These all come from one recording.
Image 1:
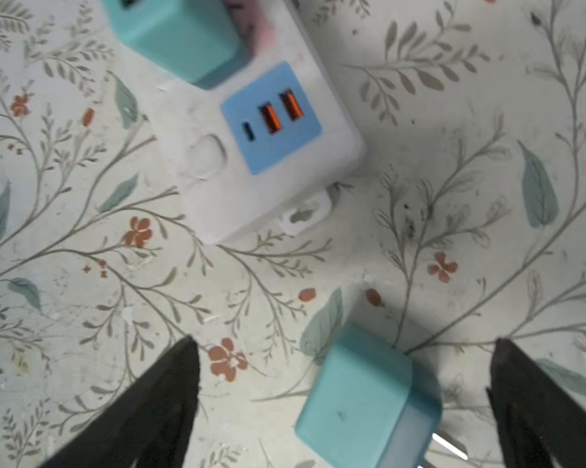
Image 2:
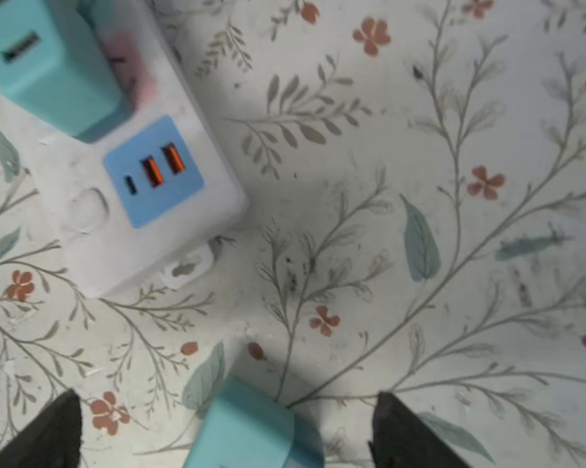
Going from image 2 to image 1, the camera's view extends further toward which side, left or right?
left
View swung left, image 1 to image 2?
no
